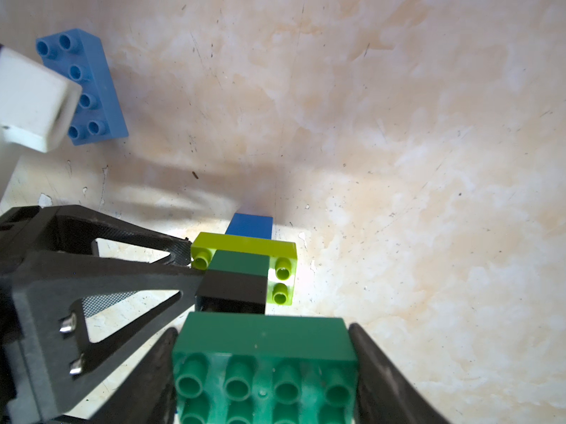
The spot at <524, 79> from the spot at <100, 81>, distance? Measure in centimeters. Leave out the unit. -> 28.1
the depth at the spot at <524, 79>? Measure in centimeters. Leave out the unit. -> 16.9
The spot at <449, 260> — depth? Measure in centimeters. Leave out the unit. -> 20.9
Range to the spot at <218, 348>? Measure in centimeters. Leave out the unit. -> 8.1
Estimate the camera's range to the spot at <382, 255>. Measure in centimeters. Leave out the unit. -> 20.6
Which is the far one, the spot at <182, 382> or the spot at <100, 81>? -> spot at <100, 81>
